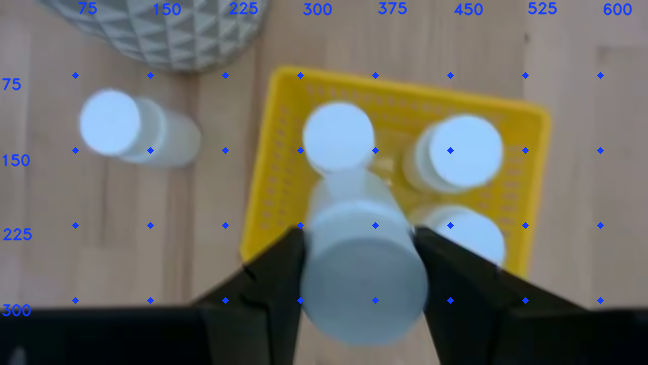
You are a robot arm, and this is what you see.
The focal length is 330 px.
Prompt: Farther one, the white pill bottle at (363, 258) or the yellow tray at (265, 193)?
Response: Of the pair the white pill bottle at (363, 258) and the yellow tray at (265, 193), the one farther out is the yellow tray.

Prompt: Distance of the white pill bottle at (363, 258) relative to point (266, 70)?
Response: Point (266, 70) and the white pill bottle at (363, 258) sit about 19.5 centimetres from each other.

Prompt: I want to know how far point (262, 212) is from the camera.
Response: In camera coordinates, point (262, 212) has a depth of 18.8 centimetres.

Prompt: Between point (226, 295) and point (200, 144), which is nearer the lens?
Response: Of the two, point (200, 144) and point (226, 295), the one nearest the camera is point (226, 295).

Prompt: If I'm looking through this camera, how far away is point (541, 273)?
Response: Looking through the camera, point (541, 273) is about 22.3 centimetres away.

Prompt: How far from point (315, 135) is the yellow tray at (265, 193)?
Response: A string stretched from the yellow tray at (265, 193) to point (315, 135) would measure 4.8 centimetres.

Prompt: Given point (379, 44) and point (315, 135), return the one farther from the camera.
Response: Depth comparison of point (379, 44) and point (315, 135): the farther is point (379, 44).

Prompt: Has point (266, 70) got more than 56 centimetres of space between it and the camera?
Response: no

